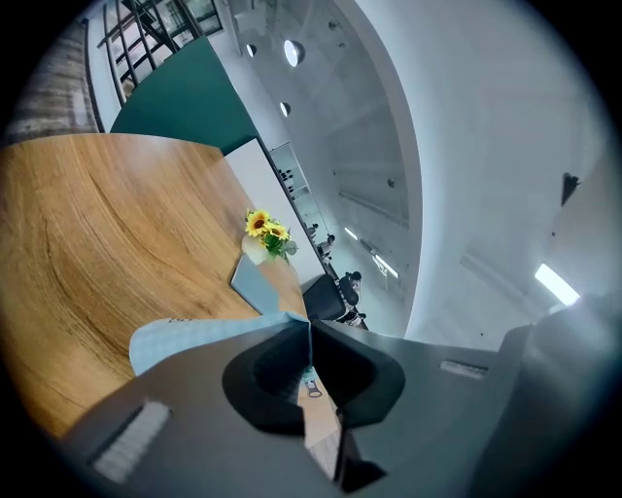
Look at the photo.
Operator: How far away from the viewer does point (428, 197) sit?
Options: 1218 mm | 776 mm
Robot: 1218 mm
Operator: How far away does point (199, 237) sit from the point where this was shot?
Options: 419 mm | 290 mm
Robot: 290 mm
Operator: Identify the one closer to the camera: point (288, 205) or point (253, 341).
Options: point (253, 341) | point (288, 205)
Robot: point (253, 341)
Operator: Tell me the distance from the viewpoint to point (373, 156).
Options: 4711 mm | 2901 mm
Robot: 2901 mm
